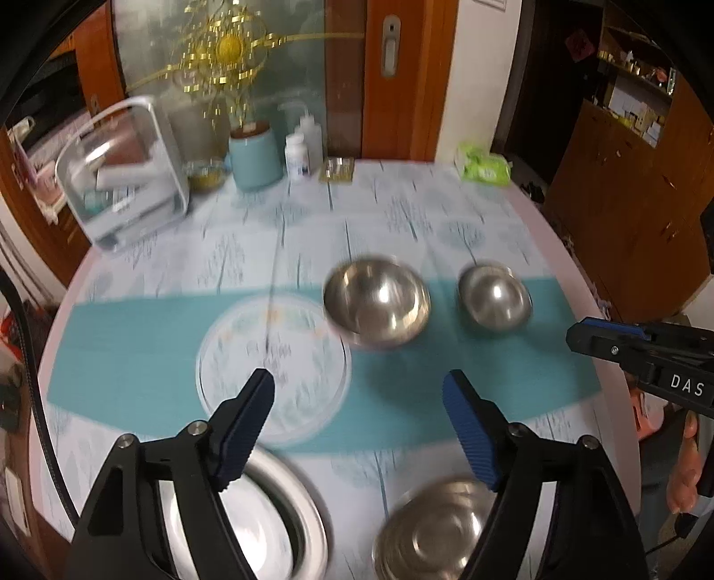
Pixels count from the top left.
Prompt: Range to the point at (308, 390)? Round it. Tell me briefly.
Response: The camera is 31 cm from the point at (308, 390).

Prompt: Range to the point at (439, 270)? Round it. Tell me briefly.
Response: The camera is 42 cm from the point at (439, 270).

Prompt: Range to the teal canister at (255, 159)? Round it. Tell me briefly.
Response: The camera is 48 cm from the teal canister at (255, 159).

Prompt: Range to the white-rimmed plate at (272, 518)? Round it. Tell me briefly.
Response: The camera is 20 cm from the white-rimmed plate at (272, 518).

